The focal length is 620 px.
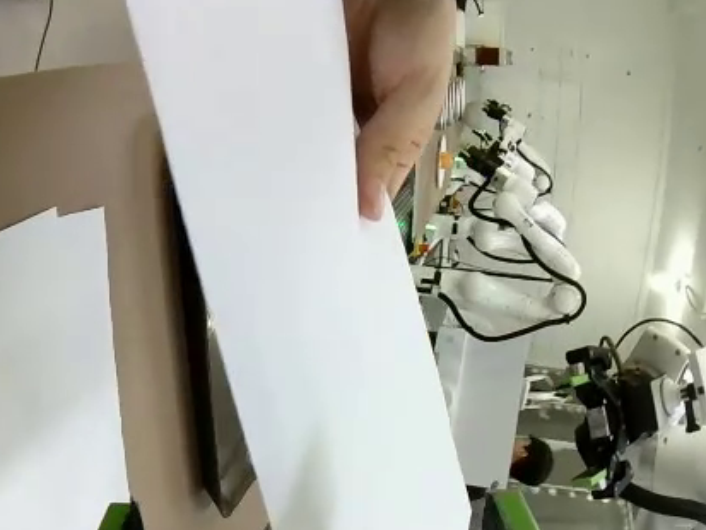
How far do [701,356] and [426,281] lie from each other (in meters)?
1.754

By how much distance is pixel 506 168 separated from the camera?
2.243m

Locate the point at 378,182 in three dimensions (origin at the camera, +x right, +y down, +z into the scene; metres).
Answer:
(0.011, -0.035, 0.258)

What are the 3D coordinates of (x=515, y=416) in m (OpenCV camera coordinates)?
(0.629, 0.565, 2.261)

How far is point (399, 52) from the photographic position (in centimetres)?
26.5

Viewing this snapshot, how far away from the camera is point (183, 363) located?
0.515 meters

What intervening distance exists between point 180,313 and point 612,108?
490.6cm

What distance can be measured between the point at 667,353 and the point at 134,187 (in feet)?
1.793

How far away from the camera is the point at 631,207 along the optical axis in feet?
16.005

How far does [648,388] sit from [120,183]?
0.531m

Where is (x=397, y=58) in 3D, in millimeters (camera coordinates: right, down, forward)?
(21, -92, 266)

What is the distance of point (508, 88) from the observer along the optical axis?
4.752 metres

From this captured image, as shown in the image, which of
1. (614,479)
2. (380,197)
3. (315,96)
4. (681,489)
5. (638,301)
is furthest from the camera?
(638,301)

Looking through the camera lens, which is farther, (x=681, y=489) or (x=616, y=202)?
(x=616, y=202)

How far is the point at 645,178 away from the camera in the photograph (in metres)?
4.771

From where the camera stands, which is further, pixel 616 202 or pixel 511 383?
pixel 616 202

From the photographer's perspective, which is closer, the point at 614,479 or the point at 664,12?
the point at 614,479

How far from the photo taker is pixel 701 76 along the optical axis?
3.710 m

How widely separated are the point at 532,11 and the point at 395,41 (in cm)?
483.7

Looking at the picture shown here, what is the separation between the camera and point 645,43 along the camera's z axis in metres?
4.380

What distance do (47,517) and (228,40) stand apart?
0.336 m

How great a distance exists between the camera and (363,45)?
10.71 inches

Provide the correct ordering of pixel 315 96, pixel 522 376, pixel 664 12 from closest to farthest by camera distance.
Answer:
1. pixel 315 96
2. pixel 522 376
3. pixel 664 12
